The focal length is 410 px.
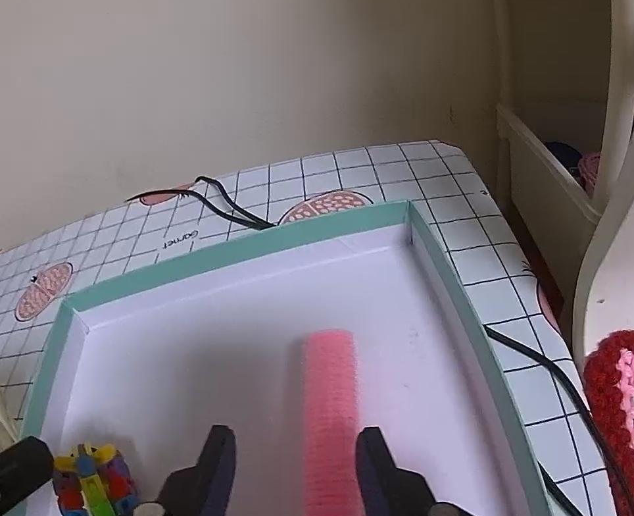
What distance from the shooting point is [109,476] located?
0.13 metres

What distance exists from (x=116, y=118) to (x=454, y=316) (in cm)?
40.0

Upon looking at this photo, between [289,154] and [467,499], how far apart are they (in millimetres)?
380

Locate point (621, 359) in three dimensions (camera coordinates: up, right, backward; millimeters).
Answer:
(-41, 153, -155)

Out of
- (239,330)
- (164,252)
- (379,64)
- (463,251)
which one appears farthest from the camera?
(379,64)

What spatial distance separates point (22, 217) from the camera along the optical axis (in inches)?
18.05

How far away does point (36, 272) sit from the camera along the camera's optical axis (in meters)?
0.33

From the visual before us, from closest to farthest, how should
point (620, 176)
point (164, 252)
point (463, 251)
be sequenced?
point (620, 176), point (463, 251), point (164, 252)

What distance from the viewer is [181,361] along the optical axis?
0.674 feet

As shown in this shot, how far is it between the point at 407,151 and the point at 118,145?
313 mm

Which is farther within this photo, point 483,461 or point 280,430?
point 280,430

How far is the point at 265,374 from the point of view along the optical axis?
18.9cm

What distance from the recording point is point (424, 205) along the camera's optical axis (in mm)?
276

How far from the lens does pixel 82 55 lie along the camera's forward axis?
1.115ft

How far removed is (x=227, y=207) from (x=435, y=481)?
10.09 inches

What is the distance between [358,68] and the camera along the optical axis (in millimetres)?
374

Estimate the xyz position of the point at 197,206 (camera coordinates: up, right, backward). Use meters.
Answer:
(0.047, -0.102, -0.338)

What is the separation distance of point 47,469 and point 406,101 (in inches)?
16.54

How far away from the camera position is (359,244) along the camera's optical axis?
23.5cm

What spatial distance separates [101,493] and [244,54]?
38.1 cm

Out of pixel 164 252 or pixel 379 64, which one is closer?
pixel 164 252

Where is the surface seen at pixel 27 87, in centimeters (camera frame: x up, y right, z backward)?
(21.6, -32.0, -34.8)

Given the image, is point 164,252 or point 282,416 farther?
point 164,252
